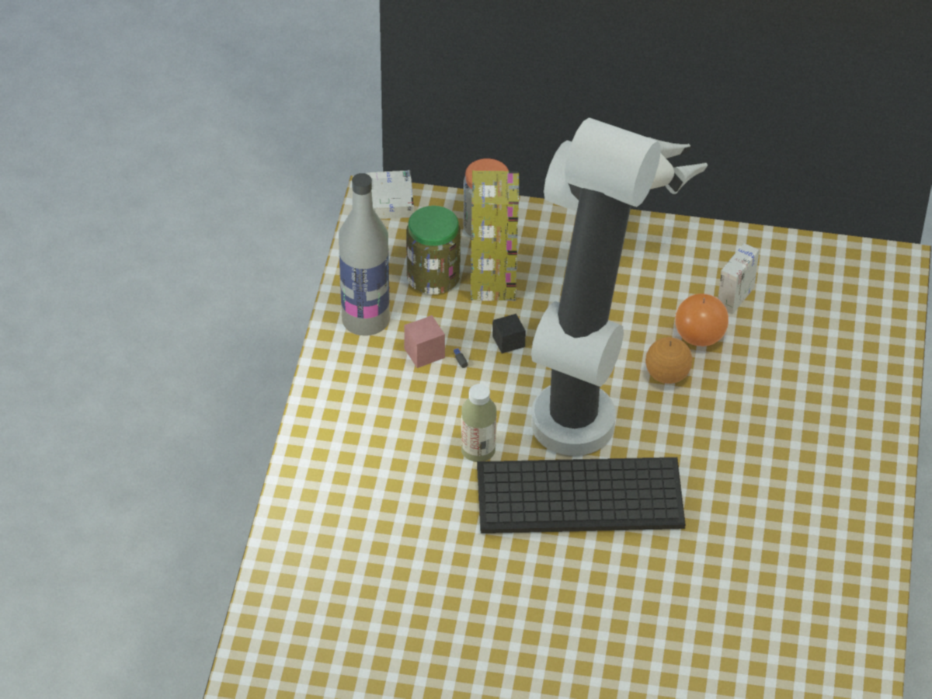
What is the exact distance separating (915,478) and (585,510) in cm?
50.2

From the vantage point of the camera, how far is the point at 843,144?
178.89 inches

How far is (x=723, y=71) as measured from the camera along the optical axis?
14.656ft

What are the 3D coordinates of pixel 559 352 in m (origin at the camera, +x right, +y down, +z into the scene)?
(0.136, 0.005, 3.798)

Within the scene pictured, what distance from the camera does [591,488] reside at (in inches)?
152.19

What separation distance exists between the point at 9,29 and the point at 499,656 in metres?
2.429

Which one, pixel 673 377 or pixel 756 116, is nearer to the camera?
pixel 673 377

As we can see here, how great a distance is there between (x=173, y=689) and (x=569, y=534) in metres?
0.934

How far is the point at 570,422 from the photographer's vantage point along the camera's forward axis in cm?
391.2

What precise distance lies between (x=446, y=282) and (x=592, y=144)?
567 millimetres

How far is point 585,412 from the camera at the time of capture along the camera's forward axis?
3.896m

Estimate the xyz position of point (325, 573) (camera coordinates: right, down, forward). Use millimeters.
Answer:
(-203, 324, 3775)

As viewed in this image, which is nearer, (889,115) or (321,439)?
(321,439)

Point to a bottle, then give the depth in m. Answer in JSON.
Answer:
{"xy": [478, 425], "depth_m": 3.857}

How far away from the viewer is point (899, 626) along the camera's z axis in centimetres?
372.0

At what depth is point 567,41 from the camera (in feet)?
14.681

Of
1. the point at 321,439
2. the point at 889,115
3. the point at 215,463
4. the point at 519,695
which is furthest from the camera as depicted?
the point at 215,463

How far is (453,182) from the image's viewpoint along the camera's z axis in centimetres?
476.4
